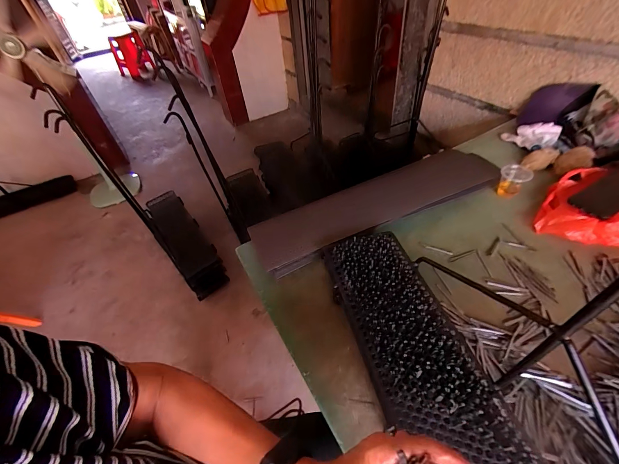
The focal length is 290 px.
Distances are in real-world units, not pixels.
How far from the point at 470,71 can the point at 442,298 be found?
107.4 centimetres

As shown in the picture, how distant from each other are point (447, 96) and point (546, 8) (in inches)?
16.62

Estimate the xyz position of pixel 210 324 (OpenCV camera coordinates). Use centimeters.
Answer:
(-41.4, 38.5, 120.9)

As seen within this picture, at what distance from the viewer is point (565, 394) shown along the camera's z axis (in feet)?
1.38

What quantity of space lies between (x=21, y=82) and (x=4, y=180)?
564 mm

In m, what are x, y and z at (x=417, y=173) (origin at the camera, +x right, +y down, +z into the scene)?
(0.287, -0.156, 0.771)

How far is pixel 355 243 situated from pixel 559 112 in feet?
2.86

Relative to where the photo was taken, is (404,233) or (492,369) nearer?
(492,369)

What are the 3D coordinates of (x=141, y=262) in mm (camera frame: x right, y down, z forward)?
(-803, 146, 1379)

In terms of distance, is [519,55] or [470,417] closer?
[470,417]

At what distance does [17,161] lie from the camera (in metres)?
1.60

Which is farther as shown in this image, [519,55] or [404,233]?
[519,55]

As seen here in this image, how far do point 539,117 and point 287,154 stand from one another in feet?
3.10

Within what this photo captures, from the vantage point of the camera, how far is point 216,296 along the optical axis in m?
1.27

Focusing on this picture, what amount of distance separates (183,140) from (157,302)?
144.8 cm

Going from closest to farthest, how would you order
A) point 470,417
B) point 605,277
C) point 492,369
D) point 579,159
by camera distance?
point 470,417, point 492,369, point 605,277, point 579,159

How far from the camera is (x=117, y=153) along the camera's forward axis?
1.86 metres

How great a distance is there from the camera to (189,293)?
1.29 metres

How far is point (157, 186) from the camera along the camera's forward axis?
182.5cm

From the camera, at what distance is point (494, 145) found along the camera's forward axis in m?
0.91

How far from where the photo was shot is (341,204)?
26.87 inches

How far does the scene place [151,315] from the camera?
121.9 cm

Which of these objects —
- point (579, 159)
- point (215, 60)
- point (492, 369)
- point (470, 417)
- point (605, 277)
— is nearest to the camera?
point (470, 417)
